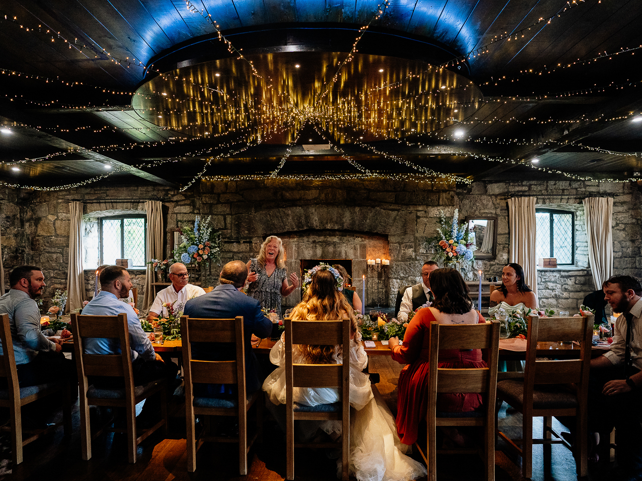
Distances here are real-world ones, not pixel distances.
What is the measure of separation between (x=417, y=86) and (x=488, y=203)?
15.6ft

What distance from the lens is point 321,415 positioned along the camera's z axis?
7.46ft

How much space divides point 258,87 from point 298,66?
0.53m

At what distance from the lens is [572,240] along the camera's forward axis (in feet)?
24.5

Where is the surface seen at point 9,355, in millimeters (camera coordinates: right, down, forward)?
(-1982, 731, 2346)

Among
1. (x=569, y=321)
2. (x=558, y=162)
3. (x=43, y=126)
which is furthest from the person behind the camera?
(x=558, y=162)

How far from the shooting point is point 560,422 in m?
3.00

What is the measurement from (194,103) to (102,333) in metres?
2.18

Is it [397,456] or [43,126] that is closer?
[397,456]

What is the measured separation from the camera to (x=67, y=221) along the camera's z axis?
7.52 meters

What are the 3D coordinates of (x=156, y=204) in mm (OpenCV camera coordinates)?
(-3221, -703, 7267)

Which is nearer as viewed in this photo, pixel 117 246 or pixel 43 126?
pixel 43 126

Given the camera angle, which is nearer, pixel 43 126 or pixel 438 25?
pixel 438 25

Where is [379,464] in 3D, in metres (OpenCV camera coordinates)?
(0.35, 1.36, 2.23)

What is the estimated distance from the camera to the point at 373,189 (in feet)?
22.7

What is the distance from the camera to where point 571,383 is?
2.35 metres

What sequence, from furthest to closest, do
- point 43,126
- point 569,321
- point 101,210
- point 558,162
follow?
point 101,210 > point 558,162 > point 43,126 > point 569,321

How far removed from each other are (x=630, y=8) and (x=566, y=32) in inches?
13.4

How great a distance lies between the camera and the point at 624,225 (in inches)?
276

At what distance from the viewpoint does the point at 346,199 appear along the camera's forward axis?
273 inches

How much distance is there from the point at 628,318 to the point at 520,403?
0.92m

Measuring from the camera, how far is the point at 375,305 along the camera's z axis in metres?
6.95

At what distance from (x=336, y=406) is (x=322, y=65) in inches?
89.7
